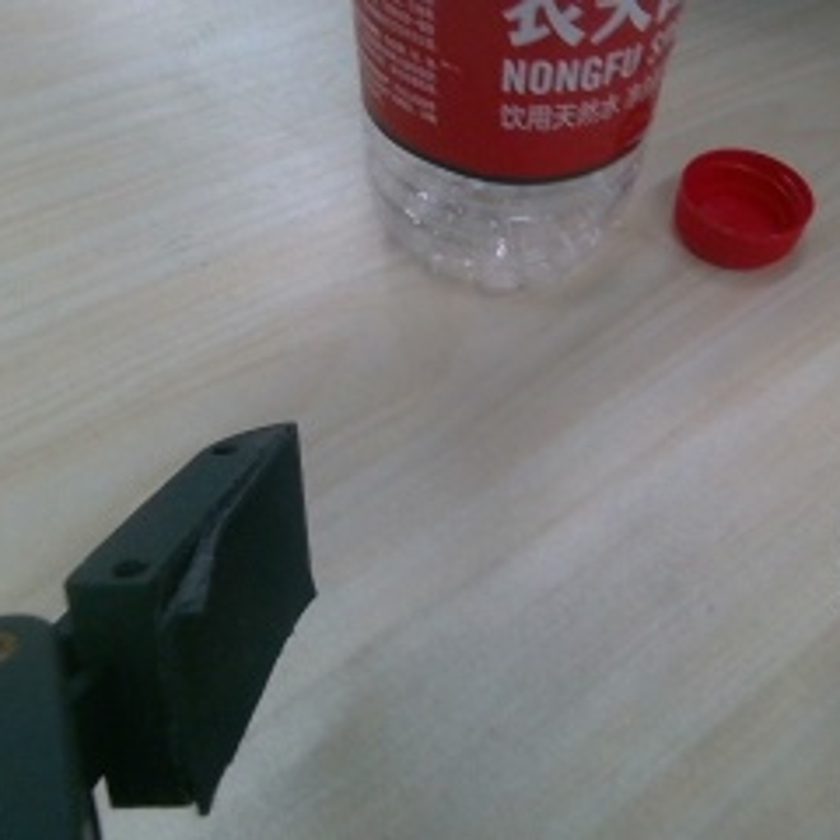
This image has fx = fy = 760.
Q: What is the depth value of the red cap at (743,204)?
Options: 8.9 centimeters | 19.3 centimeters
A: 19.3 centimeters
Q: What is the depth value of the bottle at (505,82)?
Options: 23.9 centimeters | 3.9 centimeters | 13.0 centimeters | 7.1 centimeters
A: 13.0 centimeters
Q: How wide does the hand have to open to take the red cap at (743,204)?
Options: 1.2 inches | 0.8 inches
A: 1.2 inches
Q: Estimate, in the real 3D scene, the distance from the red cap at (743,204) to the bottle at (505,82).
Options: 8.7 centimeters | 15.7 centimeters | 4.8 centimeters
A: 8.7 centimeters
